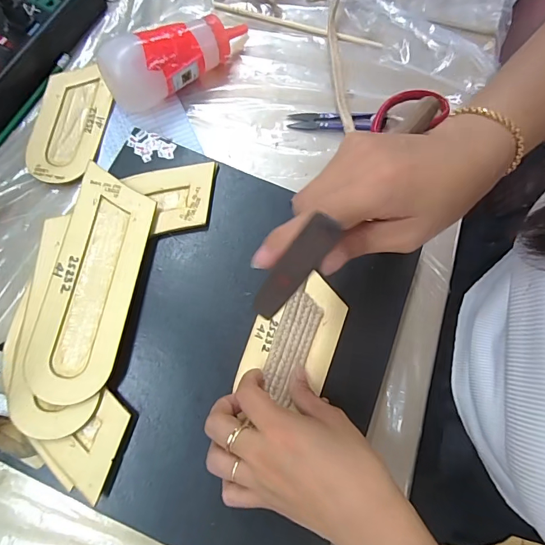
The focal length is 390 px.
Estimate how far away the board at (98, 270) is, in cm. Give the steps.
Edges: (123, 183), (54, 405)
True span ≈ 19.4 cm
Apparent span = √((123 - 54)² + (405 - 183)²) = 232 px
Distance = focal length · true span / apparent span = 390 · 19.4 / 232 = 32.6 cm
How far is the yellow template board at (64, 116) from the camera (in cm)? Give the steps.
Edges: (90, 65), (50, 184)
True span ≈ 12.9 cm
Apparent span = √((90 - 50)² + (184 - 65)²) = 126 px
Distance = focal length · true span / apparent span = 390 · 12.9 / 126 = 39.9 cm
